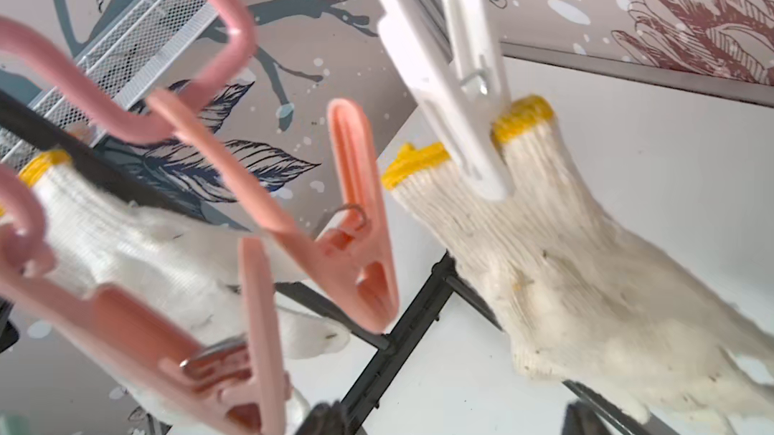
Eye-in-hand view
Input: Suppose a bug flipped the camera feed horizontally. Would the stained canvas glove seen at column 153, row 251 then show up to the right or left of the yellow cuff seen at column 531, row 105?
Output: Right
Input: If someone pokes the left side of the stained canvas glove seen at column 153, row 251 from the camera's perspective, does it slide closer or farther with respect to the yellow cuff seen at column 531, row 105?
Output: Closer
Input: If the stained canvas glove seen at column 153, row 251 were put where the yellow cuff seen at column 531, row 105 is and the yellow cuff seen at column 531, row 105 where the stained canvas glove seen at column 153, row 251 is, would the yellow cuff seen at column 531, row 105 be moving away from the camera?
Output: Yes
